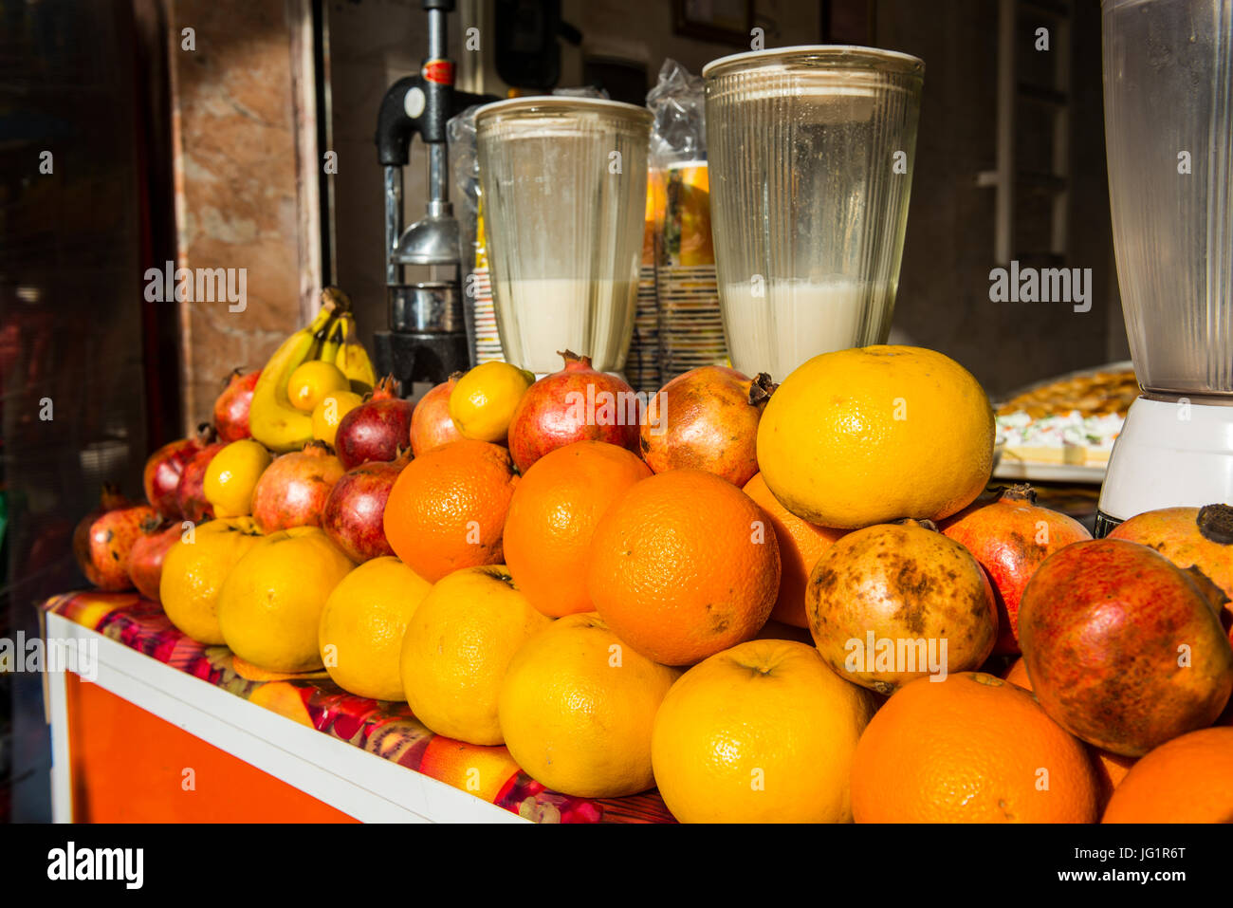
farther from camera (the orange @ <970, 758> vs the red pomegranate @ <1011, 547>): the red pomegranate
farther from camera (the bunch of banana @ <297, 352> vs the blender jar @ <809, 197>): the bunch of banana
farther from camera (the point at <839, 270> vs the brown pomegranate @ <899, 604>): the point at <839, 270>
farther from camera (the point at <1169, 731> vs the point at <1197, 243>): the point at <1197, 243>
